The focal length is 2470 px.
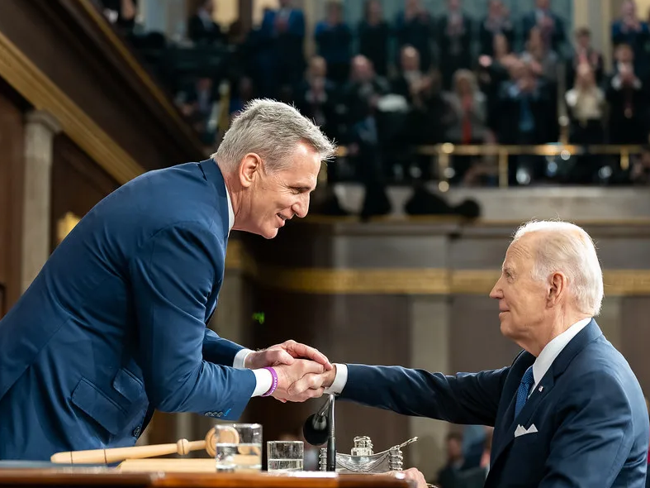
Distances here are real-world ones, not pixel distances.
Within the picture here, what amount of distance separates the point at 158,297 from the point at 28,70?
1008cm

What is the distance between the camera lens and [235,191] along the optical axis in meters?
6.31

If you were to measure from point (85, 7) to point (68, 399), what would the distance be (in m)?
11.7

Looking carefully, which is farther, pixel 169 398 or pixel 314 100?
pixel 314 100

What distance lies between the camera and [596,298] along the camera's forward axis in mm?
6429

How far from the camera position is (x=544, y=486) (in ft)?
18.5

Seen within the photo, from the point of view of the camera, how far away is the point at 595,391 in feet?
19.0

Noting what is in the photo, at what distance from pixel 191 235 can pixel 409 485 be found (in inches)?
53.9

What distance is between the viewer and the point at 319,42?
95.5ft

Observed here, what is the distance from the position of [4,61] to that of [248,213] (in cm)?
843

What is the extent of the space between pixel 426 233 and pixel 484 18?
5.83m

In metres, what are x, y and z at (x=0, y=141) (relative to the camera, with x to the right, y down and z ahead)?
(-1.98, -0.63, 15.00)

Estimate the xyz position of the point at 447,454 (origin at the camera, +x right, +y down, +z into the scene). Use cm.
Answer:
(117, 201, 2353)

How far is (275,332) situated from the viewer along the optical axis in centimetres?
2600

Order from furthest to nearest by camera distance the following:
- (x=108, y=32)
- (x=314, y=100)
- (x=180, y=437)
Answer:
(x=314, y=100) → (x=180, y=437) → (x=108, y=32)

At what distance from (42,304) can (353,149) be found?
20.3 metres

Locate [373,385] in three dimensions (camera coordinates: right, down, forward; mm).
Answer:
(143, 412, 7211)

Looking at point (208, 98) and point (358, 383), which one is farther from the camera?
point (208, 98)

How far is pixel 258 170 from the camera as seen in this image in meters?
6.27

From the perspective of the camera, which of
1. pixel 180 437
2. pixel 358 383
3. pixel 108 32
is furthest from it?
pixel 180 437

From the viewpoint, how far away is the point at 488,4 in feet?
106

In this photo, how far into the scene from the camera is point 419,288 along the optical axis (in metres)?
26.0

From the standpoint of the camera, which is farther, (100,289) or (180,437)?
(180,437)
